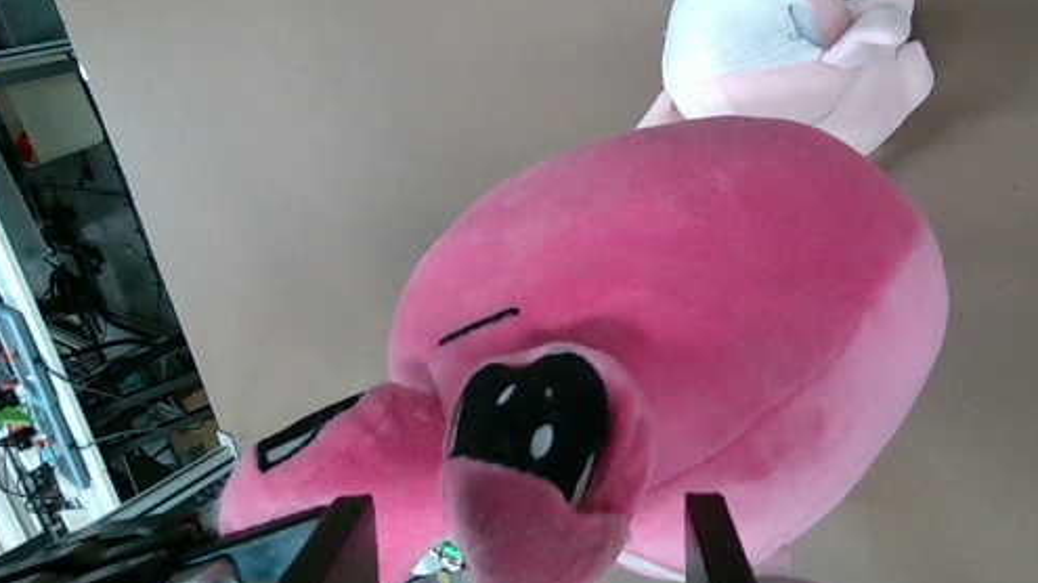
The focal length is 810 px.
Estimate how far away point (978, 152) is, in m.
0.513
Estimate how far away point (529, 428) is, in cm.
17.1
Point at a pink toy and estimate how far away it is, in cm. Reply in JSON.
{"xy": [676, 311], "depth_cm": 20.3}
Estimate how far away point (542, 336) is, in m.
0.210
